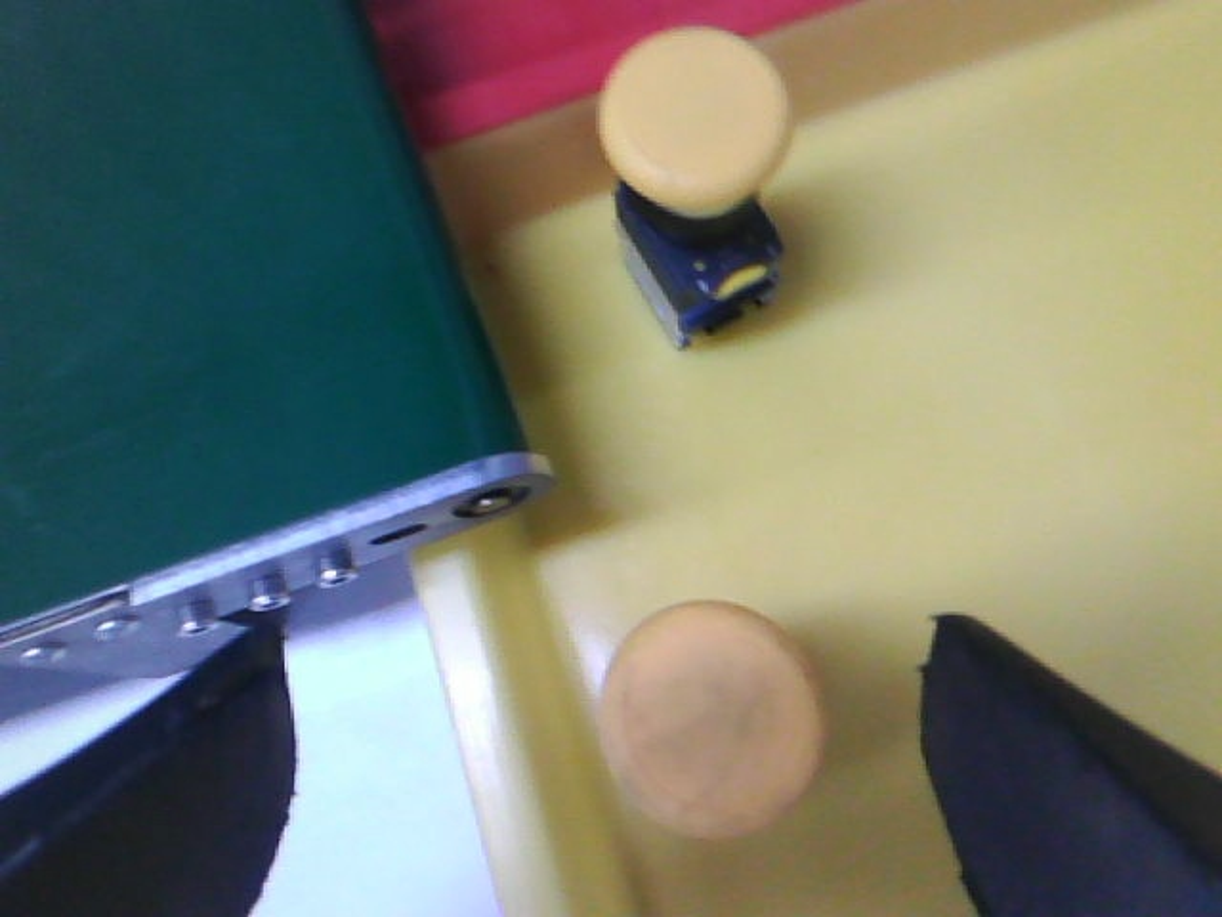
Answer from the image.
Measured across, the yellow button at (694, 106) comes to 0.038 meters.
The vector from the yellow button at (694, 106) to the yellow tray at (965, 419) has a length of 0.112 meters.
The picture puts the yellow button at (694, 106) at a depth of 0.186 meters.
